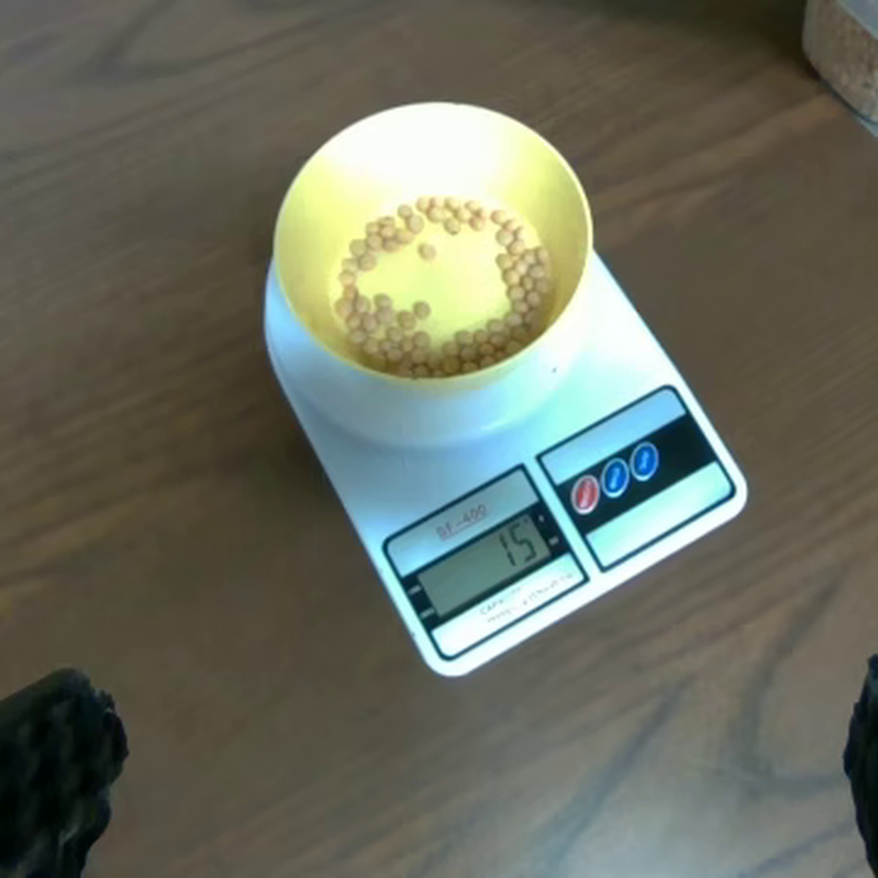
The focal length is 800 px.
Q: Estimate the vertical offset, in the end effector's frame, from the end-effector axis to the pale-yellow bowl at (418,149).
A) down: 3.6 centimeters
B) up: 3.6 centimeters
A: B
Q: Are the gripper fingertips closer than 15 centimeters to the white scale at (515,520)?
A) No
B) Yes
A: A
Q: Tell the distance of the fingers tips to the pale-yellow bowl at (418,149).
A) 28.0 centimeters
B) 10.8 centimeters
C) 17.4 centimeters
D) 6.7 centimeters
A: A
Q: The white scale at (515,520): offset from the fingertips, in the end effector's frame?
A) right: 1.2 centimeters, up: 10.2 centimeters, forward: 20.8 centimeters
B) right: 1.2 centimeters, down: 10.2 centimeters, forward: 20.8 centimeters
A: B
